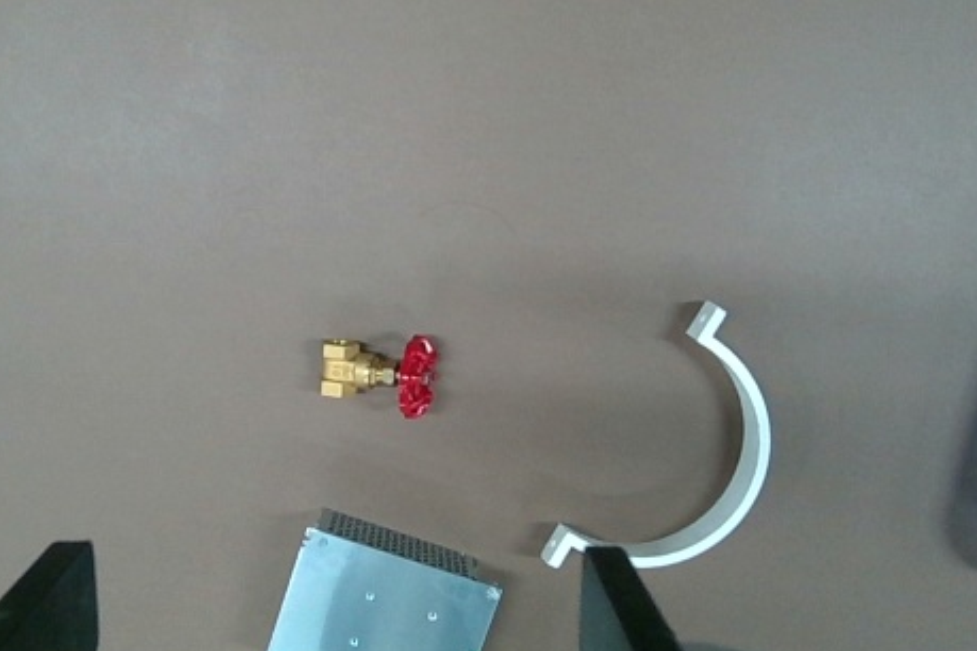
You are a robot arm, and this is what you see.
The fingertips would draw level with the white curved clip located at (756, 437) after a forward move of 35.4cm.
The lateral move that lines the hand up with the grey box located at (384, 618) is 0.6cm to the right.
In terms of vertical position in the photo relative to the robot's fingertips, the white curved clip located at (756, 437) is further up.
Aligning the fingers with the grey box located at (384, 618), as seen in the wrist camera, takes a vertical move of 18.5cm down.
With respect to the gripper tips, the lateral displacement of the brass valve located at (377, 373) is 0.2cm to the right.
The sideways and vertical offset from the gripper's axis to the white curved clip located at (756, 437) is 24.3cm to the right and 7.0cm down.
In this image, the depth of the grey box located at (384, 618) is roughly 52.4cm.
